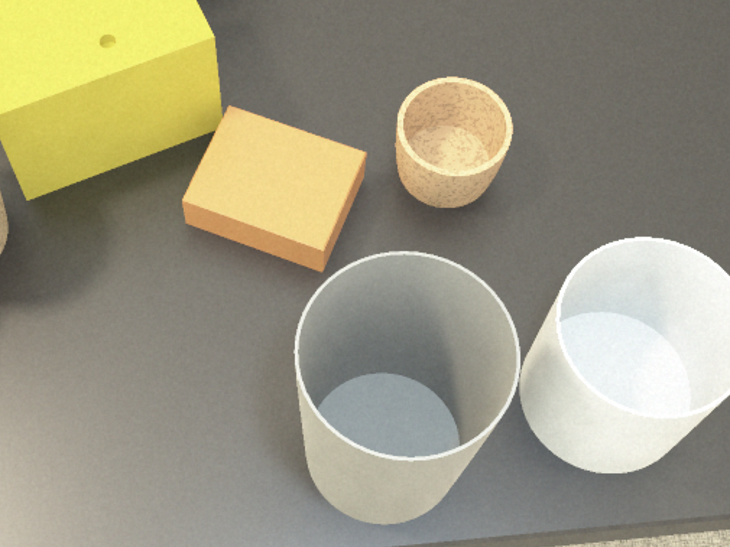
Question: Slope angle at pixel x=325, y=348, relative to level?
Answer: 87°

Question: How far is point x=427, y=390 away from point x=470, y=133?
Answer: 149 mm

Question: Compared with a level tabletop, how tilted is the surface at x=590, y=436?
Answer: 90°

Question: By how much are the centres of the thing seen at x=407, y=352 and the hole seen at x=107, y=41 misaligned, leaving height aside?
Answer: 219 mm

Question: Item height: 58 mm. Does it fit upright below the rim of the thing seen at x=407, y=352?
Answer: yes

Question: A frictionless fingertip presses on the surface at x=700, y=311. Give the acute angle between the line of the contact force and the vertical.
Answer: 90°

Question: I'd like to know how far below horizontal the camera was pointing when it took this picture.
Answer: 64°

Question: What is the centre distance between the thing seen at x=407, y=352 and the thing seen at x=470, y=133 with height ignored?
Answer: 160 mm

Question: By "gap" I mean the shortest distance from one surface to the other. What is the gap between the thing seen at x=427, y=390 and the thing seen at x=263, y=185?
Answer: 59 mm

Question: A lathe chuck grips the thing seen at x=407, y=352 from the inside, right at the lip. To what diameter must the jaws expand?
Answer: 82 mm

